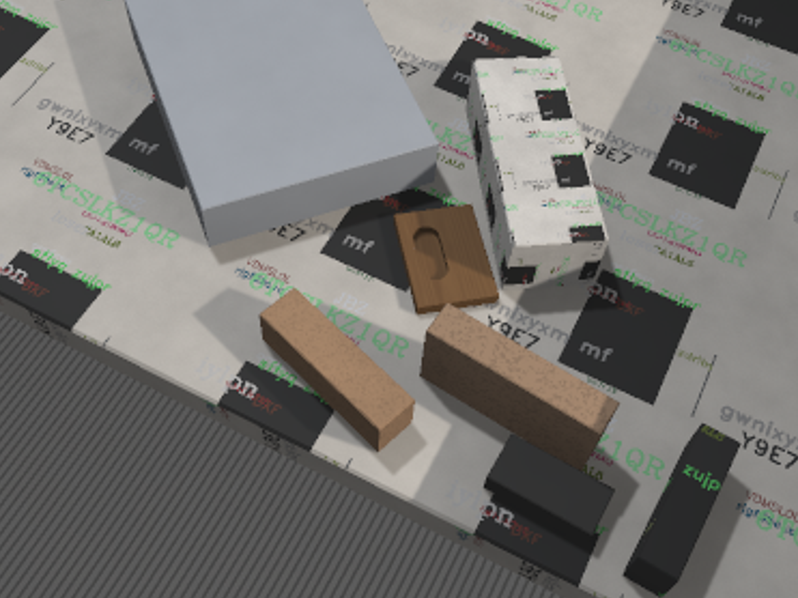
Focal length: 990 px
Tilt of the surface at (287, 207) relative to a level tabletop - 90 deg
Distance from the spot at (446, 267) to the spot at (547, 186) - 8.0 cm
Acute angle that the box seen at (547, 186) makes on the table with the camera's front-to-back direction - 11 deg
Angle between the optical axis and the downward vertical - 31 deg
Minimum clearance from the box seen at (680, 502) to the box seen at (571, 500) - 2.3 cm
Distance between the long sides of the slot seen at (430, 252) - 1.7 cm
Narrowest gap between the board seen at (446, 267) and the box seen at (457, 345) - 2.6 cm
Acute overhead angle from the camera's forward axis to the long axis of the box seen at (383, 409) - 49 deg
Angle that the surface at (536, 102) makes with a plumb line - 90 deg
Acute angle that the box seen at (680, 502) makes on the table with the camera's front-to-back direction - 27 deg
